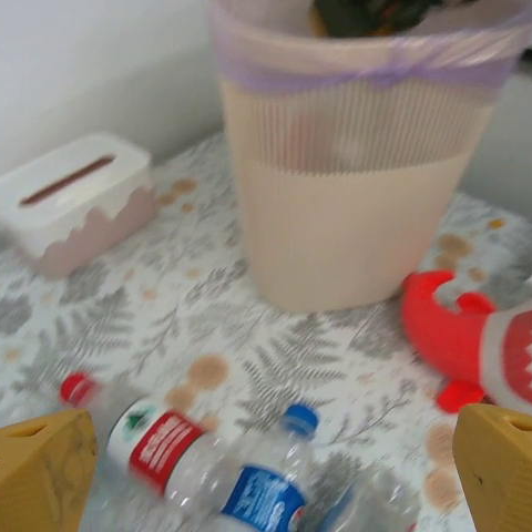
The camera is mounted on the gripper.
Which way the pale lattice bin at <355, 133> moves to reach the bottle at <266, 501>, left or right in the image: left.
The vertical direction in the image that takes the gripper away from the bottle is up.
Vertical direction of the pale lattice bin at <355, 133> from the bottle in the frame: up
